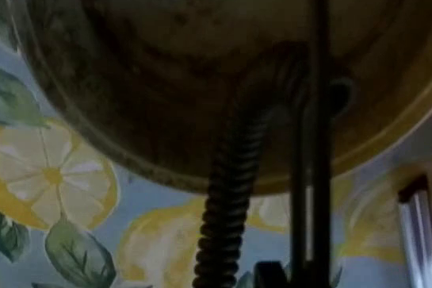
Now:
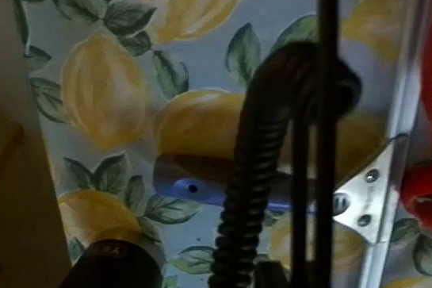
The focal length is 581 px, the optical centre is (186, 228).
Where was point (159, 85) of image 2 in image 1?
out of view
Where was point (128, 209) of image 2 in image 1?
out of view
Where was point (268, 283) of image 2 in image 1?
on the gripper
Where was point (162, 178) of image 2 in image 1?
out of view
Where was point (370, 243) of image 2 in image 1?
out of view
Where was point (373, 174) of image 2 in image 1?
out of view
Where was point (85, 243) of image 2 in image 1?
out of view
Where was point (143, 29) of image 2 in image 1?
out of view
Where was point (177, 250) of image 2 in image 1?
out of view
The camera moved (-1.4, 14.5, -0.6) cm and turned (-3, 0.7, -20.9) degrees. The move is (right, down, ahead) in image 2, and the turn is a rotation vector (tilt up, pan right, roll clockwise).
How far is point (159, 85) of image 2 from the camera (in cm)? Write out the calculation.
In image 1: out of view, so can't triangulate
Depth ~ 39.9 cm
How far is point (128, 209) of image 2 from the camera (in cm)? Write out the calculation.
In image 1: out of view, so can't triangulate
Depth ~ 48.0 cm
